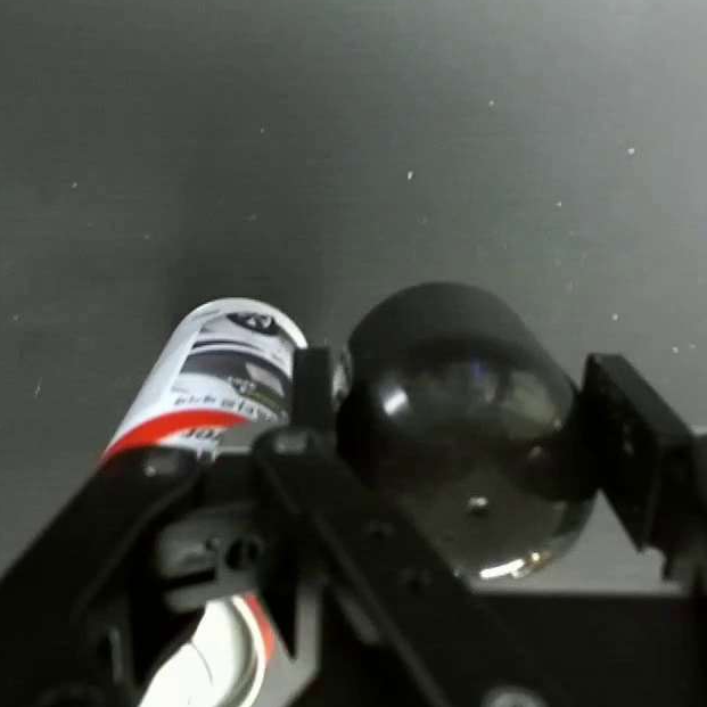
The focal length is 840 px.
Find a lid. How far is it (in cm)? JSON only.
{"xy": [455, 408], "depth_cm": 15.0}
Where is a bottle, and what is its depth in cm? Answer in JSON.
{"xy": [211, 377], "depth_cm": 23.2}
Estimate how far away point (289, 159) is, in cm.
27.3
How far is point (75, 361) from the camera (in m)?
0.306
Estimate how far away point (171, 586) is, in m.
0.114
